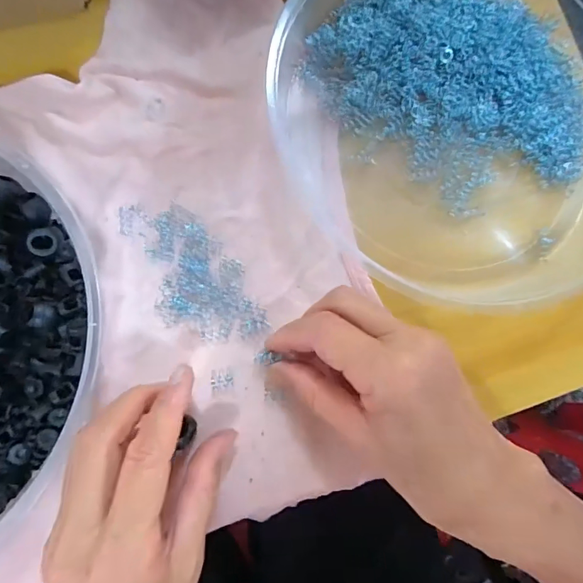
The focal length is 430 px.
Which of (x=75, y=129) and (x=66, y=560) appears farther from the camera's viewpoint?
(x=75, y=129)

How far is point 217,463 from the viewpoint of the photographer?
227mm

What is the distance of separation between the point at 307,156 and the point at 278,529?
35.1 cm

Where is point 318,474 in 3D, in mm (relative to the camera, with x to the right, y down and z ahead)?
(15, 101, 246)

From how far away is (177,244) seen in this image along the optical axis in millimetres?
253

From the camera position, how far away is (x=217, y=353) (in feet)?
0.82

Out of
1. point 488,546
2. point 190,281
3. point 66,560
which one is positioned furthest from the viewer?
point 190,281

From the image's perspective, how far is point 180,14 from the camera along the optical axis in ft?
0.86

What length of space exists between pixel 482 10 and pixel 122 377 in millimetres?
312

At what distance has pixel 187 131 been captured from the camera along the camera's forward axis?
26.0 centimetres

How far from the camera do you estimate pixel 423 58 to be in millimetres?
261

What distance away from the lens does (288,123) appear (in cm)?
25.8

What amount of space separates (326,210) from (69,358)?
0.531ft

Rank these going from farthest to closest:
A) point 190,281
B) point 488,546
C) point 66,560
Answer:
point 190,281
point 488,546
point 66,560

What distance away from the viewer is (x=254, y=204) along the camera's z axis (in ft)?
0.85

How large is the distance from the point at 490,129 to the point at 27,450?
317 mm

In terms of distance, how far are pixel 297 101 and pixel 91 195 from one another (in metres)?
0.13

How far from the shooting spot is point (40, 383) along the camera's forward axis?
0.23 metres

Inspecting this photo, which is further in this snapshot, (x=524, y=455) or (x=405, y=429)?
(x=524, y=455)

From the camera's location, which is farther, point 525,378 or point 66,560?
point 525,378

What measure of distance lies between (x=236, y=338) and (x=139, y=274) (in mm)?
67

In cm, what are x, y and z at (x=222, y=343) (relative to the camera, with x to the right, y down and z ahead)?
(-3.9, 2.9, 25.0)

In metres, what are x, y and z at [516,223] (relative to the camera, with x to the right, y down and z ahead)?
(0.142, -0.043, 0.268)
